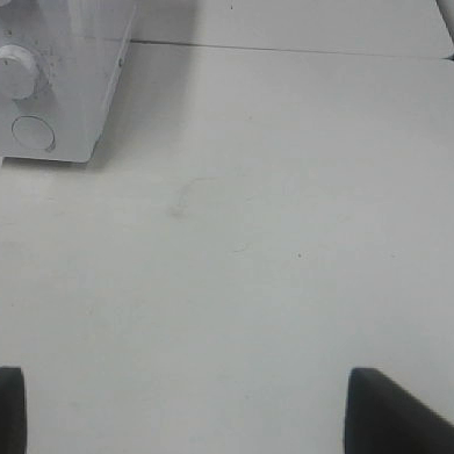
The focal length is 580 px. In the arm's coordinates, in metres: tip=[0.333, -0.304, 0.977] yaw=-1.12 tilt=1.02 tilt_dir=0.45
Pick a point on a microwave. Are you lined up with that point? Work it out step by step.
Microwave: pixel (55, 70)
Going straight down, the gripper lands: below the picture
Error right in the picture ≈ -0.097 m
Error up in the picture ≈ 0.344 m
Picture right, in the arm's axes = (cos(yaw), sin(yaw)) = (cos(-1.12), sin(-1.12)) = (0.436, -0.900)
Picture up, in the arm's axes = (-sin(yaw), cos(yaw)) = (0.900, 0.436)
Move = error right * picture right + error up * picture up = -0.097 * (0.436, -0.900) + 0.344 * (0.900, 0.436) = (0.267, 0.237) m
Goal = tip + move = (0.333, -0.304) + (0.267, 0.237) = (0.600, -0.067) m
Distance to move = sqrt(0.267^2 + 0.237^2) = 0.357 m
Lined up (within 0.02 m)? 0.357 >= 0.02, so no
